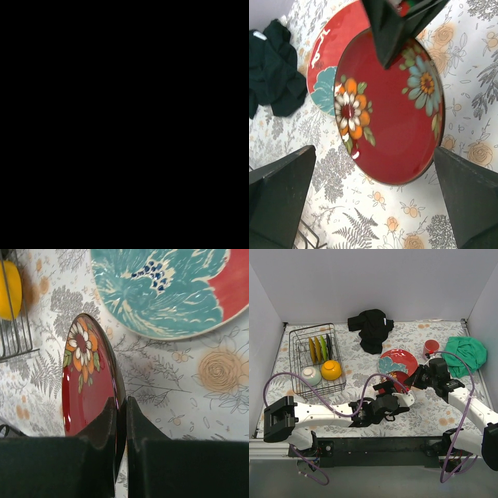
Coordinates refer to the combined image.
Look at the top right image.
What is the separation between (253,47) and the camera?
500 millimetres

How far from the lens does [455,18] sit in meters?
0.280

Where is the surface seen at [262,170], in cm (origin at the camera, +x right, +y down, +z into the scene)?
(-5.3, 2.2, 9.6)

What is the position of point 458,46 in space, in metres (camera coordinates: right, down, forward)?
(0.115, -0.105, 0.271)

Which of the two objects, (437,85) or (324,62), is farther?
(324,62)

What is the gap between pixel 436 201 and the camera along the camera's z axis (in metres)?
0.256

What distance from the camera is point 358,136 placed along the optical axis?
0.254 metres

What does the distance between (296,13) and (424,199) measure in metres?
0.543

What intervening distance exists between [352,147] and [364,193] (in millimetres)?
102

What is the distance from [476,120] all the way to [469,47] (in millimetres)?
99

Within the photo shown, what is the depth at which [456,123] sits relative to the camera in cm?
25.7

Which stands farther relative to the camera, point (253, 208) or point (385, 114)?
point (385, 114)

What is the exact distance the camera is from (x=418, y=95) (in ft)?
0.571

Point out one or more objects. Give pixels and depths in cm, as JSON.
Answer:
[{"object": "small red floral plate", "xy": [391, 114], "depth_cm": 20.9}]

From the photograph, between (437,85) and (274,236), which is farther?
(437,85)

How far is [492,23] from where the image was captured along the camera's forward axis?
9.89 inches

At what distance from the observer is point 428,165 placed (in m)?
0.168

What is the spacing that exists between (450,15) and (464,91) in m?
0.114
